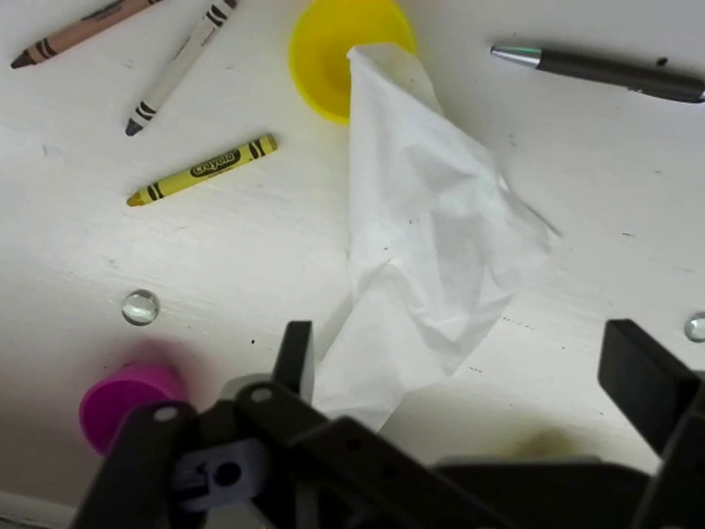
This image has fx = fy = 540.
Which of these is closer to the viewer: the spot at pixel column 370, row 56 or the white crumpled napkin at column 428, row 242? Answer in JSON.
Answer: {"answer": "spot at pixel column 370, row 56"}
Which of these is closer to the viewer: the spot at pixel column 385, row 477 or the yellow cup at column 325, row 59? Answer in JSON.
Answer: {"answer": "spot at pixel column 385, row 477"}
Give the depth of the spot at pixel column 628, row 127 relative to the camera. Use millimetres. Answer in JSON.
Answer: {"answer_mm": 297}
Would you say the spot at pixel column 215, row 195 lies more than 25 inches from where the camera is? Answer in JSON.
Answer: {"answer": false}
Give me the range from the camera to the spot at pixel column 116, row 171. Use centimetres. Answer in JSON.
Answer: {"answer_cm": 29.8}
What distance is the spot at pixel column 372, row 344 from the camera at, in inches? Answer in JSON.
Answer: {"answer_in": 13.2}
